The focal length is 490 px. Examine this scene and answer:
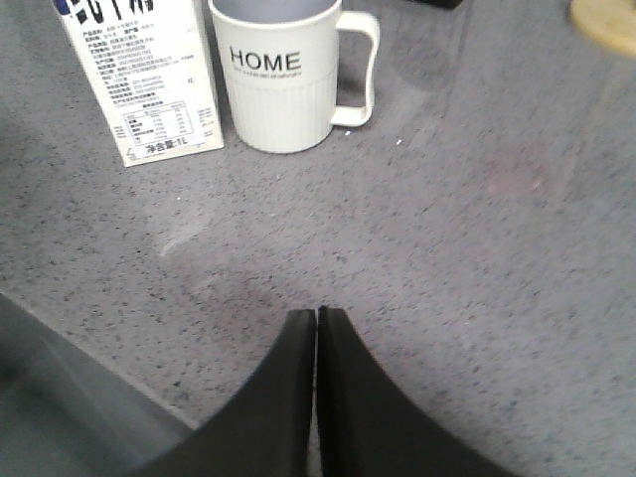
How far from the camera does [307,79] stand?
0.316 meters

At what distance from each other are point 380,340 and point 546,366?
0.083 metres

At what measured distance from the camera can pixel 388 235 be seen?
1.001ft

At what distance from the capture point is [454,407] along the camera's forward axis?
0.233 meters

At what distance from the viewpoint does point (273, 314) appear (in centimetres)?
26.8

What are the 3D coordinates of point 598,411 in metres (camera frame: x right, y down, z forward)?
(0.134, 0.087, 0.233)

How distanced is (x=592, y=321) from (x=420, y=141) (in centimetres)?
16.9

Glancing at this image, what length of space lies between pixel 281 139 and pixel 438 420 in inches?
8.19

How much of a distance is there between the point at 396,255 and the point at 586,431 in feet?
0.418

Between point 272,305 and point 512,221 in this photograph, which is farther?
point 512,221

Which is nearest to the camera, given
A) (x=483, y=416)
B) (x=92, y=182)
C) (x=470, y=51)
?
(x=483, y=416)

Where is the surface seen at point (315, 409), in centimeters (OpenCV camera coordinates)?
(0.0, 4.2, 11.4)

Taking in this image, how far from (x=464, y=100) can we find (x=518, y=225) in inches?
5.42

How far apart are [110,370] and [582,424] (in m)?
0.230

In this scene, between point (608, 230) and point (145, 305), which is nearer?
point (145, 305)

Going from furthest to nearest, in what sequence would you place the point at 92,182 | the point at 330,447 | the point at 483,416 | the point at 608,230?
1. the point at 92,182
2. the point at 608,230
3. the point at 483,416
4. the point at 330,447

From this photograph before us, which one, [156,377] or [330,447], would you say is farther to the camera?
[156,377]

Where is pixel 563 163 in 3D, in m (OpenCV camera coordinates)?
(0.176, -0.045, 0.348)

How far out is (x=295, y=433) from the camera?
6.6 centimetres

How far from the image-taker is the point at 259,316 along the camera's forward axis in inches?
10.56

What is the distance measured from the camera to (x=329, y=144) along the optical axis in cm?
36.4

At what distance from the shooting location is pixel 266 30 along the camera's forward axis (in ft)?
0.931

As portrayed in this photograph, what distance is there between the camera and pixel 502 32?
1.569 feet
